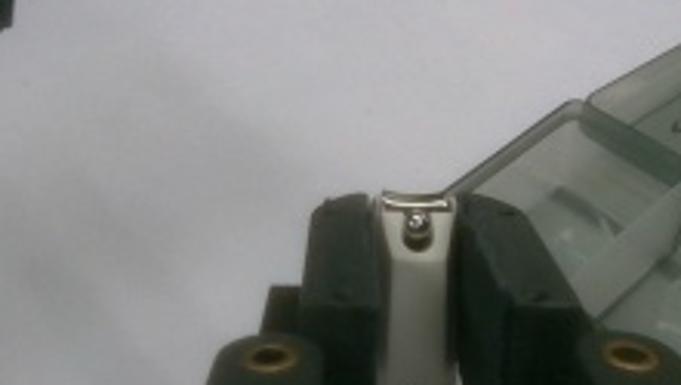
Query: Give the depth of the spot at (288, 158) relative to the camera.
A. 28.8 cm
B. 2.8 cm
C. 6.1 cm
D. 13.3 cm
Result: A
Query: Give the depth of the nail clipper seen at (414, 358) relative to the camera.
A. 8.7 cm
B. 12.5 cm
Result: A
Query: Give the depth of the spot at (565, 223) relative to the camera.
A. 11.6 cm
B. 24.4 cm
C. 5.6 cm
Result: B
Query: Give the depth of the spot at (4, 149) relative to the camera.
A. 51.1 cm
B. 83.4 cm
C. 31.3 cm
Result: C
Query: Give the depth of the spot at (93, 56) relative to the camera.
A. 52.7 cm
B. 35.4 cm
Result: B
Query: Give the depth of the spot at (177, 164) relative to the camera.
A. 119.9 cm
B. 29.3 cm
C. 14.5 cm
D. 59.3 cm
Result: B
